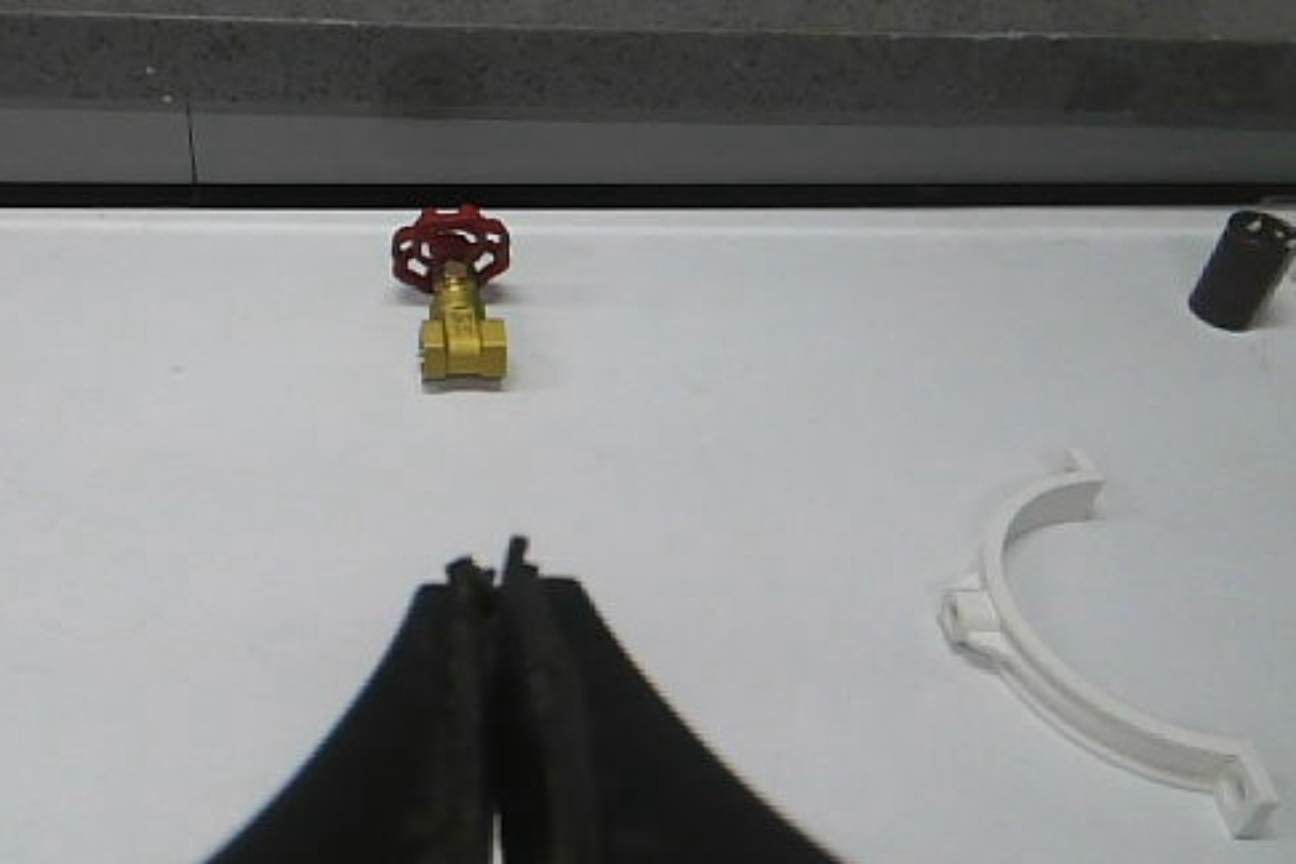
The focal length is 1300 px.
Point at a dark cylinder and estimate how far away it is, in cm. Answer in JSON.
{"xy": [1254, 252], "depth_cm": 57.1}
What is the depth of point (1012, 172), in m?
0.658
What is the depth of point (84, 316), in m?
0.548
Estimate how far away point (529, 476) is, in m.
0.495
